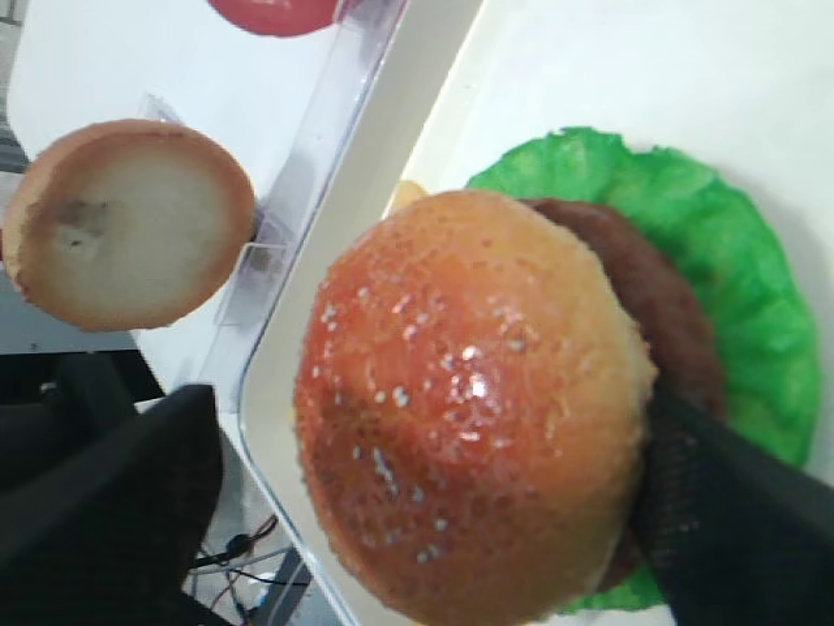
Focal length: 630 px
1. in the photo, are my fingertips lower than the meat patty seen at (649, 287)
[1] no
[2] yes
[2] yes
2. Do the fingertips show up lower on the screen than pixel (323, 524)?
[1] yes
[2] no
[2] no
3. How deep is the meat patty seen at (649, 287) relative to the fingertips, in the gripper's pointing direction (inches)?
0.7 in.
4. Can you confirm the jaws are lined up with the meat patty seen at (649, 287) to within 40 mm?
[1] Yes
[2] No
[2] No
